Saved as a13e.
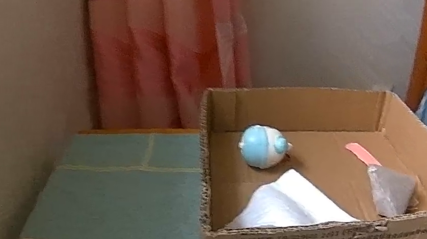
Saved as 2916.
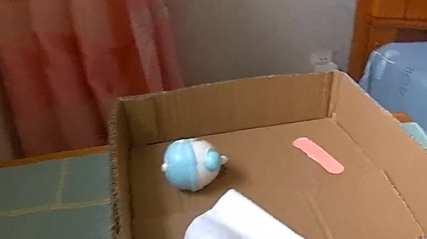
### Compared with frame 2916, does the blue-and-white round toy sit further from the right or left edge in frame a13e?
left

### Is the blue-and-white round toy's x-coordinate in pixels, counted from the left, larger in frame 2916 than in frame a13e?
no

